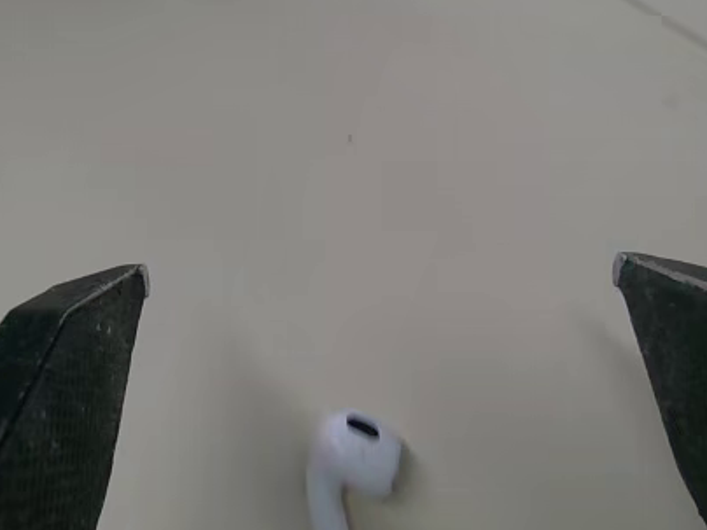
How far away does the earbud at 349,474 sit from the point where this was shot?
about 13.2 centimeters
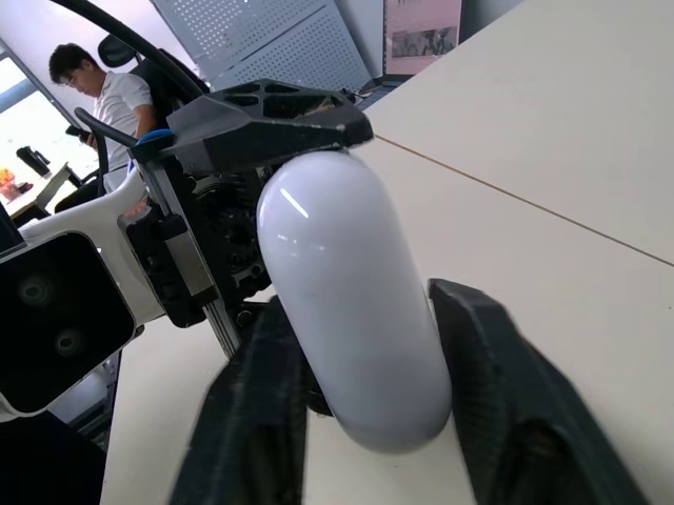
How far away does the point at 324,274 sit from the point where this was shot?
about 6.3 centimeters
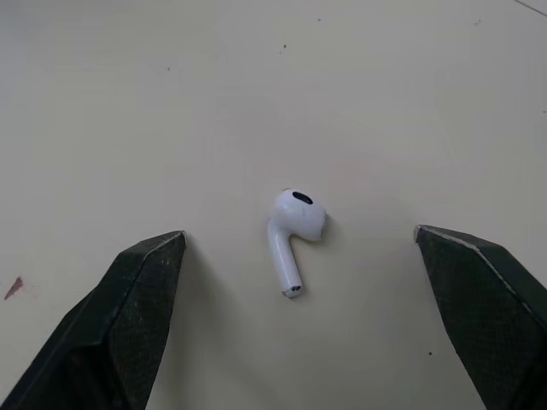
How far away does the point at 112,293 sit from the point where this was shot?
about 6.4 centimeters
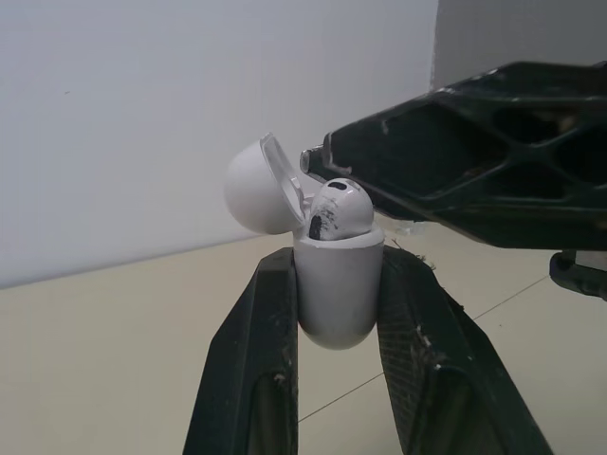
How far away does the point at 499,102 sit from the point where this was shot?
about 6.3 centimeters
